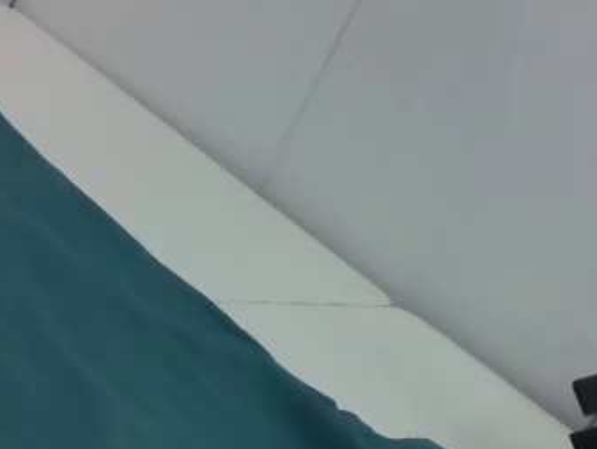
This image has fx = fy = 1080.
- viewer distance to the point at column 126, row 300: 0.610 metres
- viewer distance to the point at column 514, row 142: 0.890 metres
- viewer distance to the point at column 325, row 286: 0.860 metres
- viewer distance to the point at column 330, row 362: 0.704 metres
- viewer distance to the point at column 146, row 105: 1.086 metres
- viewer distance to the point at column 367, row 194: 0.961 metres
